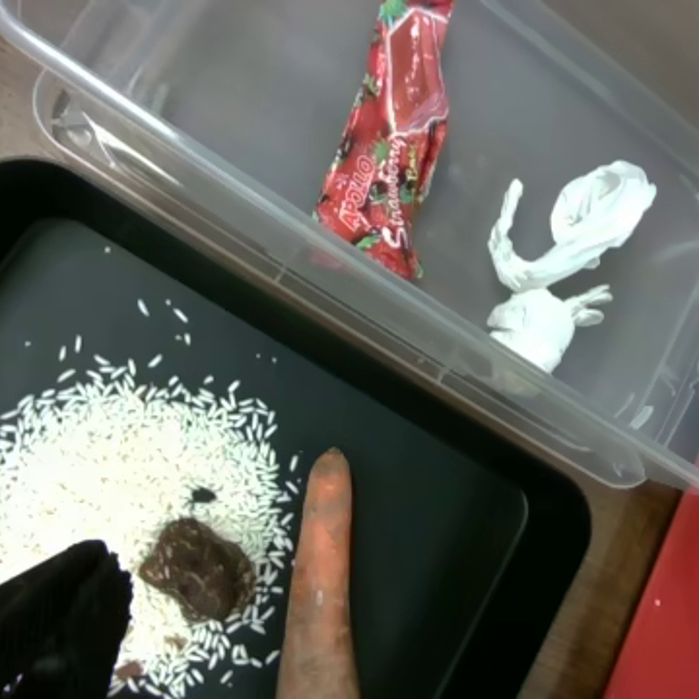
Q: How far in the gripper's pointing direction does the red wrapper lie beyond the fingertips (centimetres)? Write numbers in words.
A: twenty-one centimetres
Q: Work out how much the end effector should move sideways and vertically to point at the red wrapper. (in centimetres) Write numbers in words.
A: left: two centimetres and up: two centimetres
